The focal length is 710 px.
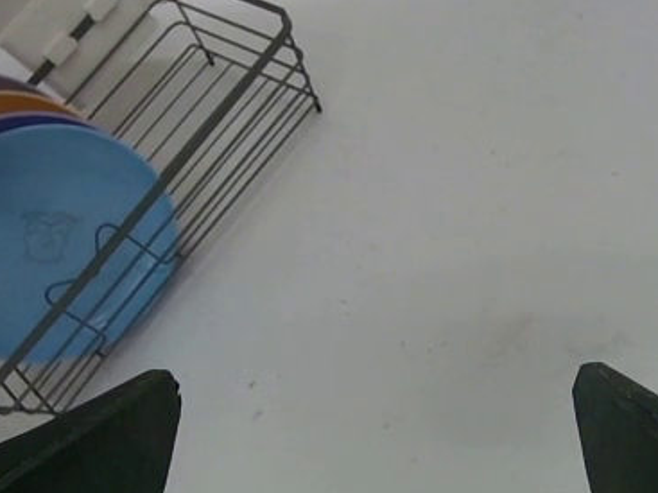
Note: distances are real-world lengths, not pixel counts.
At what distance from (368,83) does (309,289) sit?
213 mm

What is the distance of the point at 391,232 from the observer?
576 millimetres

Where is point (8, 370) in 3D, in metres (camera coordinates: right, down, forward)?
(-0.232, 0.090, 0.532)

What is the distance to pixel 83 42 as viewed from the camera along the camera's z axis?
0.73 m

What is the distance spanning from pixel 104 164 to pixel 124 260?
83 mm

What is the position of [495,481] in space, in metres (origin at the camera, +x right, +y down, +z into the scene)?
(0.108, 0.152, 0.443)

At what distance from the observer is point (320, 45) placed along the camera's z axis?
2.385 ft

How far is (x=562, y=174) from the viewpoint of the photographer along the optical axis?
1.748 feet

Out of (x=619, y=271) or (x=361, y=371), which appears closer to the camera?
(x=619, y=271)

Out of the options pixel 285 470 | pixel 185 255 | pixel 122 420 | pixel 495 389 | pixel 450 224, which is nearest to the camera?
pixel 122 420

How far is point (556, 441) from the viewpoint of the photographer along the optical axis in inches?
17.24

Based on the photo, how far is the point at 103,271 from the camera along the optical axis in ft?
1.98

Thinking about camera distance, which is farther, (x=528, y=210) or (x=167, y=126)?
(x=167, y=126)

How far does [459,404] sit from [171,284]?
300 millimetres

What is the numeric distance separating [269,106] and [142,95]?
16.7 cm

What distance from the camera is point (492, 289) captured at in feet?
1.68

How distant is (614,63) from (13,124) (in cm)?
46.7

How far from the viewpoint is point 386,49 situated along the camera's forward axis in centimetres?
68.4

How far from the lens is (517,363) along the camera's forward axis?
1.560 ft

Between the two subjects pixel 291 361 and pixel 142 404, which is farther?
pixel 291 361

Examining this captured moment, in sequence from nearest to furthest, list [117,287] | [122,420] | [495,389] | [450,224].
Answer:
[122,420] < [495,389] < [450,224] < [117,287]

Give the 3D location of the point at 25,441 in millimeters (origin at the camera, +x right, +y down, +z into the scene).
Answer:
(-43, 28, 104)

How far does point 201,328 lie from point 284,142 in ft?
0.63
